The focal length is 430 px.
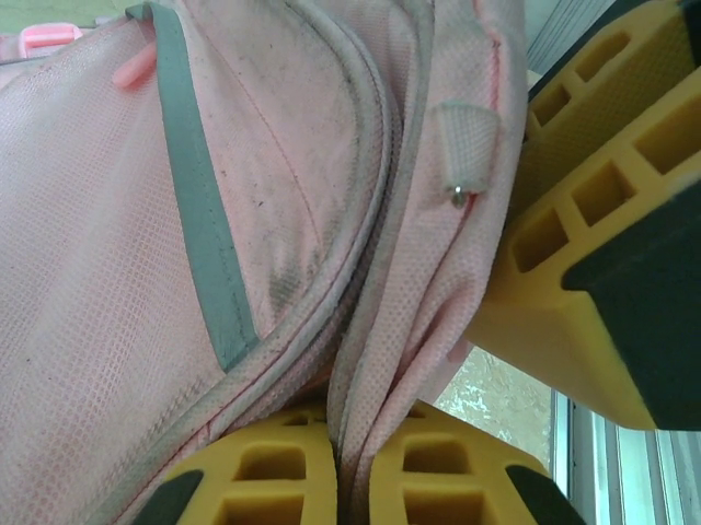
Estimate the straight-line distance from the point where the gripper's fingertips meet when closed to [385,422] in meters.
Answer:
0.032

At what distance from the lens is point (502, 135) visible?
66mm

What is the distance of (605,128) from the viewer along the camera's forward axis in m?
0.080

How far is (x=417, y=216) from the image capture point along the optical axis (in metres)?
0.066

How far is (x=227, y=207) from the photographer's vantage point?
9.5 cm

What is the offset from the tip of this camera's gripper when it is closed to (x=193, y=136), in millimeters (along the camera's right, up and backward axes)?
(-40, 66, -15)

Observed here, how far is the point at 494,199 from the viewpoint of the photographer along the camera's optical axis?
66 mm

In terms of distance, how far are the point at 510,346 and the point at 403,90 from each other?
0.174 ft

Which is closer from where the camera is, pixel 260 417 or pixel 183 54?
pixel 260 417

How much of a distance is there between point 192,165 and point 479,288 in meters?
0.075

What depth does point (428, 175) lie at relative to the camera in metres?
0.066

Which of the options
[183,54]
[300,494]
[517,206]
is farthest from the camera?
[183,54]

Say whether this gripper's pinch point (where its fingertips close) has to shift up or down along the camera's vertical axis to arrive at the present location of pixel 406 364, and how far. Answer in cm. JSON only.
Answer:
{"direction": "up", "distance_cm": 1.8}

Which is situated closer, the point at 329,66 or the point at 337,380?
the point at 337,380

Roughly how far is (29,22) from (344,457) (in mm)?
436

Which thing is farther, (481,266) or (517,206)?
(517,206)

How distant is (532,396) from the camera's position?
0.270 metres

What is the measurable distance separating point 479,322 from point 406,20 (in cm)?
6.2

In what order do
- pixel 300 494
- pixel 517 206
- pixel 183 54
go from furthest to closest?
pixel 183 54 > pixel 517 206 > pixel 300 494

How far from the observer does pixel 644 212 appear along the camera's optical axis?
2.11 inches

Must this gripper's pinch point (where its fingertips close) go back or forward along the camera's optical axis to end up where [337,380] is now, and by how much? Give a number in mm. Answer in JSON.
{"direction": "back", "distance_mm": 23}

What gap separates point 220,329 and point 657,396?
75mm

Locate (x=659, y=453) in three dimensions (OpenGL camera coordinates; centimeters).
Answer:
(20.1, -12.4, -27.0)

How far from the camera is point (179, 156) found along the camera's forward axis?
10.6 centimetres

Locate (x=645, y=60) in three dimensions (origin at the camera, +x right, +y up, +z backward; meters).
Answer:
(0.052, 0.034, -0.073)

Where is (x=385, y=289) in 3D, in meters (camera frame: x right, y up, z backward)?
(0.006, -0.004, -0.065)

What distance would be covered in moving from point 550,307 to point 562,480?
0.247 m
